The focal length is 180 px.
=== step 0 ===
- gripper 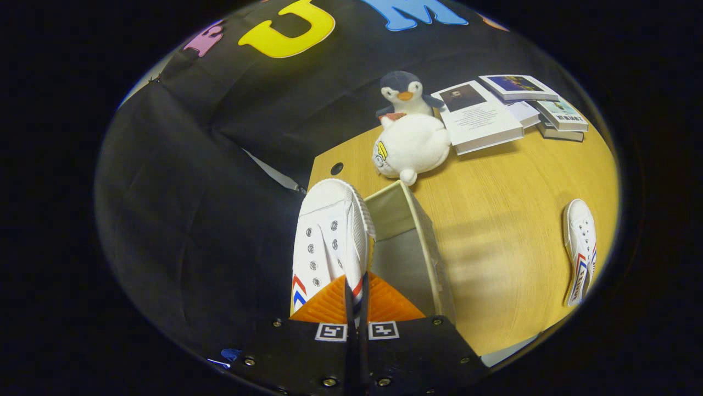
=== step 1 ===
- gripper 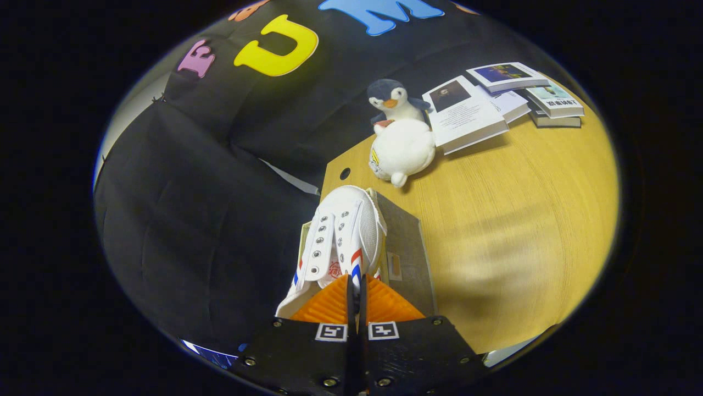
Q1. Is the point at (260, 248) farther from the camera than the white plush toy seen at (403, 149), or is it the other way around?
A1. the point at (260, 248)

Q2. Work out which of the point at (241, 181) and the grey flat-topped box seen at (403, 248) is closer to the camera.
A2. the grey flat-topped box seen at (403, 248)

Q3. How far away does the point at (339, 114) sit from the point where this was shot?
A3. 65.5 cm

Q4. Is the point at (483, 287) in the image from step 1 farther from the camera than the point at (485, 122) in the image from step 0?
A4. no

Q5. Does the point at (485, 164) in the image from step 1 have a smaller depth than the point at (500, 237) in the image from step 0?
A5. no

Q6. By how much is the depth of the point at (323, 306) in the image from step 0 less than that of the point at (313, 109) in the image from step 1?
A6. 54.3 cm

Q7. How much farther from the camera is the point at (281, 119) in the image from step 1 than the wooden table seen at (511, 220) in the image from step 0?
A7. 44.1 cm

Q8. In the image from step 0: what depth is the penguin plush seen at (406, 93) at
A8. 32.3 cm

